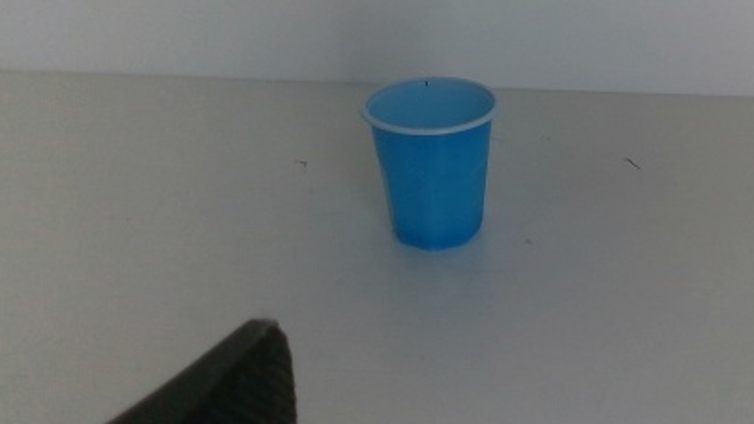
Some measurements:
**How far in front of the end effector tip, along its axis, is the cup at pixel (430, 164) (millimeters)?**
286 mm

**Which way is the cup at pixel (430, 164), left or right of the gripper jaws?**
left

